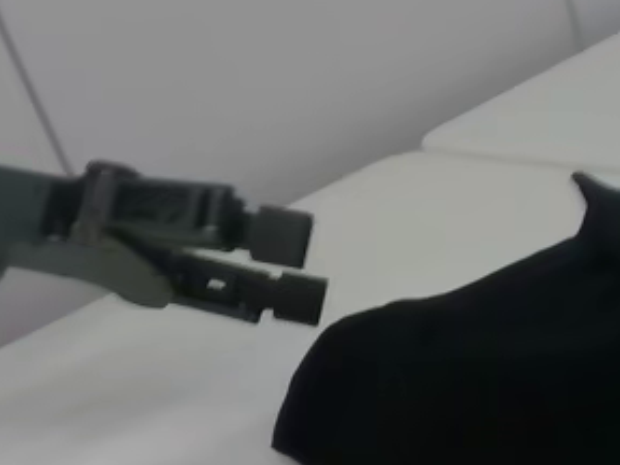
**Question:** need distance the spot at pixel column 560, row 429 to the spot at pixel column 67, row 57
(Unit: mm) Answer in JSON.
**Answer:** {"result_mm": 492}

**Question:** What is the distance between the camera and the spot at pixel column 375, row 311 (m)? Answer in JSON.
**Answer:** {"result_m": 0.578}

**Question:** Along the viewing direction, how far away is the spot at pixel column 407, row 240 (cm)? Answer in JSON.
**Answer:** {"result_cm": 70.2}

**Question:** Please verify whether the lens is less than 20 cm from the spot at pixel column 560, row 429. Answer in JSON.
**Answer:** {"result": false}

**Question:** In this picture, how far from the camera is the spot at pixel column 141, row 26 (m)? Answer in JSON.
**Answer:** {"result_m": 0.854}

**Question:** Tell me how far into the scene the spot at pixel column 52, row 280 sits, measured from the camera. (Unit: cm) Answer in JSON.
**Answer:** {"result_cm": 85.3}

